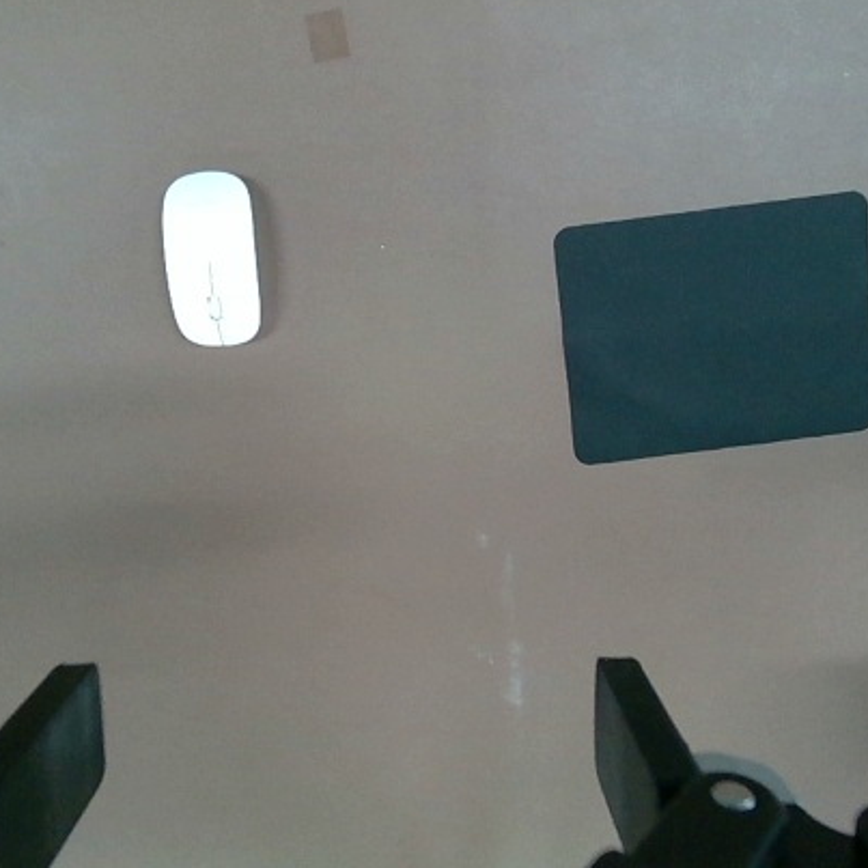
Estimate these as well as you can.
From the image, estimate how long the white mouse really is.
around 4.4 inches
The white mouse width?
Looks like 2.3 inches.
